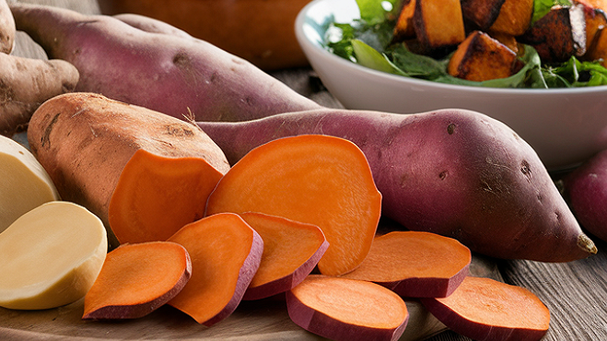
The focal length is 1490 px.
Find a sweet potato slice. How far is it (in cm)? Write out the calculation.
Pixel: (309, 192)
Endpoints: (234, 165), (379, 218)
Size in pixels = √((379 − 234)² + (218 − 165)²) = 154 px
Physical size ≈ 6.2 cm
Distance = focal length × physical size ÷ size in pixels = 1490 × 6.2 ÷ 154 = 60.0 cm
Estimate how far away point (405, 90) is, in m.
0.671
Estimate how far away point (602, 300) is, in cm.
59.2
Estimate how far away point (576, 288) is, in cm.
60.1
